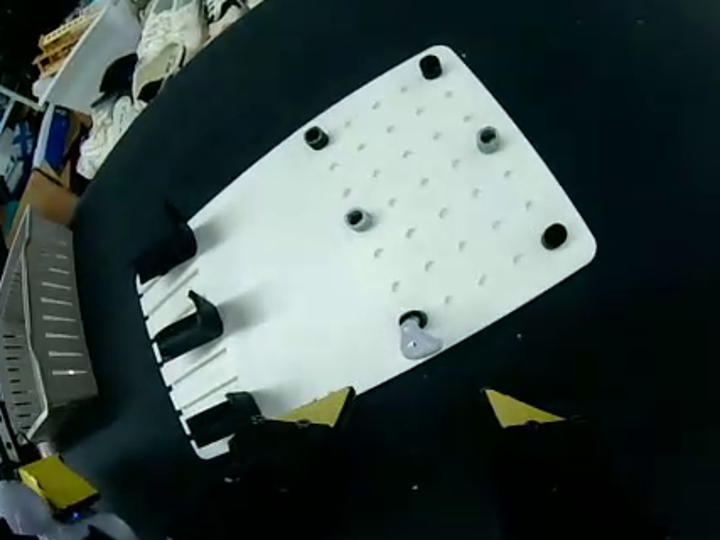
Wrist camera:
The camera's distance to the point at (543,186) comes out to 16 centimeters.
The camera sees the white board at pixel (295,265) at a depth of 21 centimeters.
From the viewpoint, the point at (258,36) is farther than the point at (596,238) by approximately 11 centimeters.
